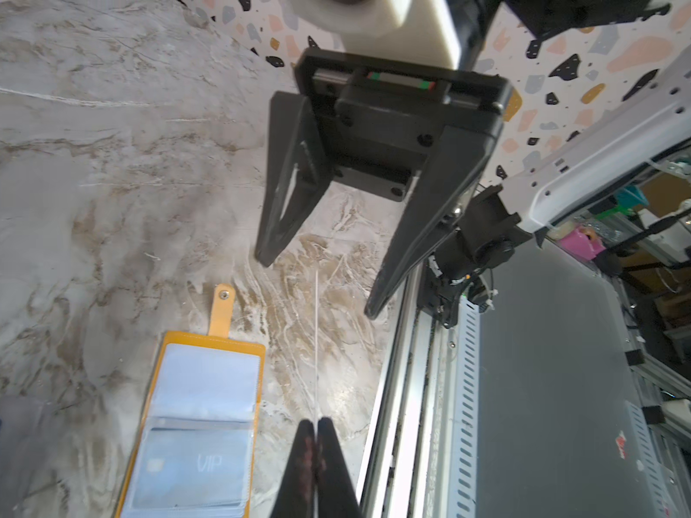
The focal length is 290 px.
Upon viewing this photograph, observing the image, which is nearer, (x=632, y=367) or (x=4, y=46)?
(x=4, y=46)

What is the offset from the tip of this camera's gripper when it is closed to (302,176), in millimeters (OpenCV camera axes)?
(-17, -103, 91)

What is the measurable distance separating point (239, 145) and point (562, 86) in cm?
61.2

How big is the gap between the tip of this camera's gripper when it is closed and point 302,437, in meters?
0.012

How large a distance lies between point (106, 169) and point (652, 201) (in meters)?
1.507

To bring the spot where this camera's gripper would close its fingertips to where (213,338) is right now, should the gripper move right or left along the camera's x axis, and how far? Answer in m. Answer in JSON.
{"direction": "left", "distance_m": 0.130}

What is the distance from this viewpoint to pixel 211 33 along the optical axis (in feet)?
1.884

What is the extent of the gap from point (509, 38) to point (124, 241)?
27.91 inches

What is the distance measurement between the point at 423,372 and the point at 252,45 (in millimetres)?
732

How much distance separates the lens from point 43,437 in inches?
7.96

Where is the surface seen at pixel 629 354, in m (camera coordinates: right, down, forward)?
(0.593, 0.190, 0.680)

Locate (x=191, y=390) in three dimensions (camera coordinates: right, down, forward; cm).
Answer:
(-14.8, 11.8, 26.0)

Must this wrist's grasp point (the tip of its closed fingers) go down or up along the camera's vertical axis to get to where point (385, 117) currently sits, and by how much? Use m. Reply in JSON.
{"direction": "up", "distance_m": 0.115}

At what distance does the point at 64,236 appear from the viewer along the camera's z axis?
27.8 centimetres

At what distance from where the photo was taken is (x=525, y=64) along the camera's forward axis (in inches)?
23.91

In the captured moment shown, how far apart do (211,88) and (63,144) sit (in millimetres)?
250

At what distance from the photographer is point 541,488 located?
0.408 meters

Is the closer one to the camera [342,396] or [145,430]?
[145,430]

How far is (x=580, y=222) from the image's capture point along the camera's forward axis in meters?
0.793

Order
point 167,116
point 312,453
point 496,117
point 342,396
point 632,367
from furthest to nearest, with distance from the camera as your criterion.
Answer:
point 632,367
point 167,116
point 342,396
point 496,117
point 312,453

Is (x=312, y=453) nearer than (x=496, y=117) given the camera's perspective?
Yes

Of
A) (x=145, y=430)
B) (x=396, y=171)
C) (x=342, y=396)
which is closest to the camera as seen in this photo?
(x=396, y=171)

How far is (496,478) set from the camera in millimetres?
383

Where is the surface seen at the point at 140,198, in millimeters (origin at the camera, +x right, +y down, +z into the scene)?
(-255, -70, 338)

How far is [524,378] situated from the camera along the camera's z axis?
0.499m

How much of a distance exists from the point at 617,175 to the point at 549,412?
1.106 ft

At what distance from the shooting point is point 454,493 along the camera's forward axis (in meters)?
0.345
